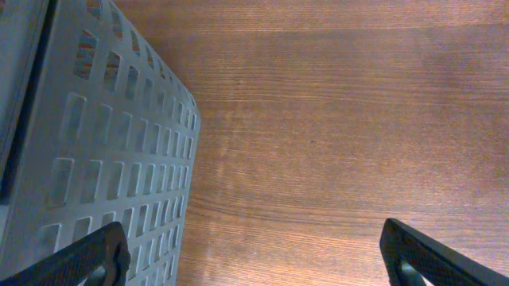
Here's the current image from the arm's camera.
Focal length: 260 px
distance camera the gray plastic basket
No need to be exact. 18cm
